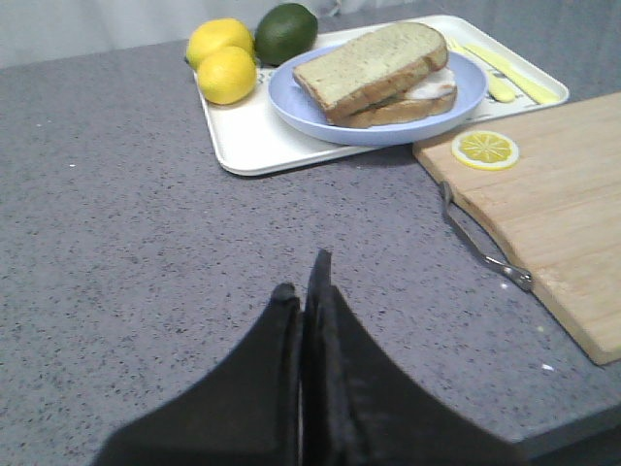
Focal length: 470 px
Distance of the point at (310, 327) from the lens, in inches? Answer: Maybe 4.3 in.
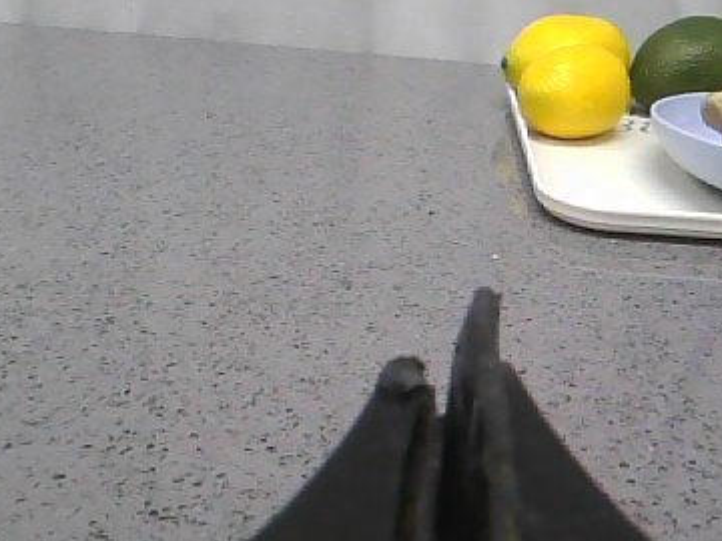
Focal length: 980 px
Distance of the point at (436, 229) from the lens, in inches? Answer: Maybe 17.3 in.
